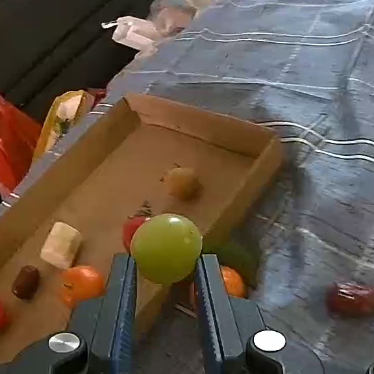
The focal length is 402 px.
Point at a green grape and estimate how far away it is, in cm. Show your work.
Pixel: (166, 248)
Edge pixels: (151, 215), (182, 280)
Apparent span = √((182 - 151)² + (280 - 215)²) = 72 px
Physical span ≈ 2.3 cm
Distance from the camera = focal length × physical span / apparent span = 402 × 2.3 / 72 = 12.8 cm
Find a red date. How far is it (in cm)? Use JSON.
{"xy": [352, 298], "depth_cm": 19.5}
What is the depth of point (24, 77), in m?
1.191
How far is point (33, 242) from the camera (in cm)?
38.5
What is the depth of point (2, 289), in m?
0.355
